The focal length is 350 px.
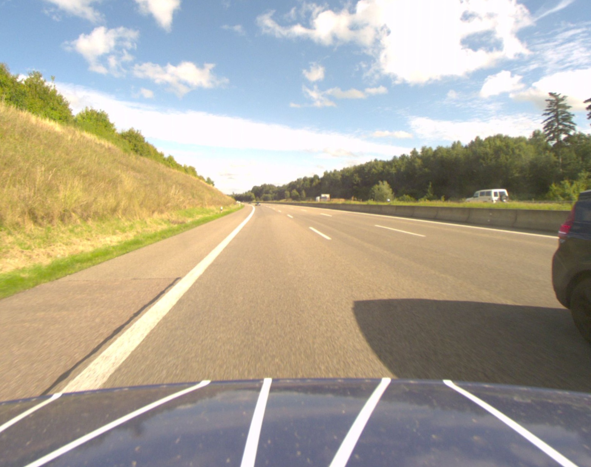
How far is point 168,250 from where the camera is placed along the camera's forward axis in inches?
472

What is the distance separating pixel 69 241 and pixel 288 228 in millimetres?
10656

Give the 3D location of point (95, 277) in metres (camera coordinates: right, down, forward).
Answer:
(-4.69, 1.01, 7.92)

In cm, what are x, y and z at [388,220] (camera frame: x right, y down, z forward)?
(595, -97, 2357)

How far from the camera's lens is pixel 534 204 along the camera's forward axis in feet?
14.8

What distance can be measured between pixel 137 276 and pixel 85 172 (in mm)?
17499

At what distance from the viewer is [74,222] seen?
14027 mm

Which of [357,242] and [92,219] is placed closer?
[357,242]

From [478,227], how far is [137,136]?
215 feet

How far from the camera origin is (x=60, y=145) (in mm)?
24587

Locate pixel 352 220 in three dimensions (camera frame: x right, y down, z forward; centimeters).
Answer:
(373, -100, 2432)

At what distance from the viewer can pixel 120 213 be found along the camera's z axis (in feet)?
61.8

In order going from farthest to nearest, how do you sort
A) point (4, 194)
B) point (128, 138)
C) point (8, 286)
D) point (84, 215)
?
point (128, 138)
point (84, 215)
point (4, 194)
point (8, 286)

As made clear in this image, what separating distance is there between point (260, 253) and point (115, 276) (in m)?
4.38

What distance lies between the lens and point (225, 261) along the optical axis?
9.60 meters

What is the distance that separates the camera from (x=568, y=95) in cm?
7909

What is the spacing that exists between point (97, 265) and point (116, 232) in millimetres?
8143

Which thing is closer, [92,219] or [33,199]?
[33,199]

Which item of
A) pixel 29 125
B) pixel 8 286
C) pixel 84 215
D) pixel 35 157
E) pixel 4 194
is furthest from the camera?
pixel 29 125

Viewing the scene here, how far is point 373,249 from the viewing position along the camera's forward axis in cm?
1124

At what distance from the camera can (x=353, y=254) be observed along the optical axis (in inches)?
413

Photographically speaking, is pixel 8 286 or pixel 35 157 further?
pixel 35 157

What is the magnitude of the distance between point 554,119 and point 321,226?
84.4 m
